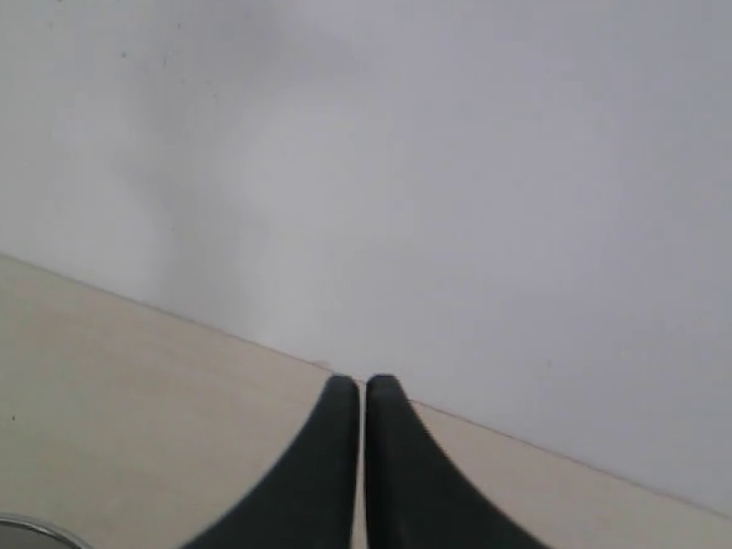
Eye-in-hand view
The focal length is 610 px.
How much farther into the scene does pixel (159, 519) lie than pixel (453, 39)?
Answer:
67 mm.
Quick check: how far is pixel (631, 64) from pixel (6, 376)?
Answer:
592 mm.
I want to know how far pixel (631, 64) is from the camera.
Answer:
396 mm.
Distance of pixel (6, 376) from the lens?
Answer:
588 mm.
Find the difference in distance from the camera, pixel (731, 142) versus pixel (458, 496).
Answer:
327 mm.
distance pixel (618, 396) and pixel (458, 496)
Answer:
520 mm.
Say the depth of pixel (618, 396).
Answer:
546 mm.
